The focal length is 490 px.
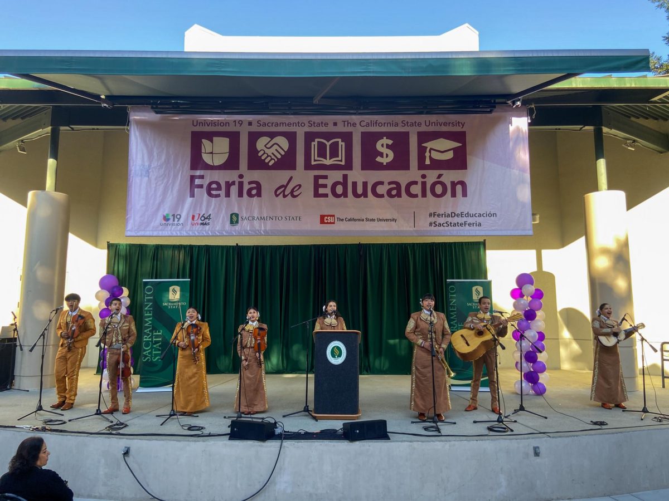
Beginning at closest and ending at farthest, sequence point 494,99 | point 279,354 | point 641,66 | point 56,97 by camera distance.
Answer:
point 641,66 → point 494,99 → point 56,97 → point 279,354

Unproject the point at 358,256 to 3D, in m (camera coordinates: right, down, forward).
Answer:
(0.48, 0.12, 10.05)

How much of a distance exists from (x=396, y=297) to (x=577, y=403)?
416cm

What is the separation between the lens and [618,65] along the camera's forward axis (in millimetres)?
5262

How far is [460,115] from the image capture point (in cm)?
645

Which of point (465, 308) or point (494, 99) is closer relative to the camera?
point (494, 99)

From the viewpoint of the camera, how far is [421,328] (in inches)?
222

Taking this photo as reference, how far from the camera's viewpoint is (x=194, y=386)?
19.4ft

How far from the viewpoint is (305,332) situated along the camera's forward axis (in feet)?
32.3

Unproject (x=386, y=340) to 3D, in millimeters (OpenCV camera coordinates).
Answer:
(1033, 1785, 9781)

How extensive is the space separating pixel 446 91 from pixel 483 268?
4.62m

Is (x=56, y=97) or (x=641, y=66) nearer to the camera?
(x=641, y=66)

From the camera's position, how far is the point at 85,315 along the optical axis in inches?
252

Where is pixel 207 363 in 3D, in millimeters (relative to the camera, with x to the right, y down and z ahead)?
(-2517, 2230, 9750)

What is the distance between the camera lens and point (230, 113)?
643cm

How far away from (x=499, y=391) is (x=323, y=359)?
7.31 ft

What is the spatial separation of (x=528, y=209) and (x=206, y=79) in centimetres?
422

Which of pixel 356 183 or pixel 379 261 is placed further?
pixel 379 261

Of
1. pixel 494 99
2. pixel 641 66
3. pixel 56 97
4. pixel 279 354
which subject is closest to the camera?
pixel 641 66

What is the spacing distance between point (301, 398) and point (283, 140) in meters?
3.55

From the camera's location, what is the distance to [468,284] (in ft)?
25.4

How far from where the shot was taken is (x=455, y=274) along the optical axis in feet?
32.5

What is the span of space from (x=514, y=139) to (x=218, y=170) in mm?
3824
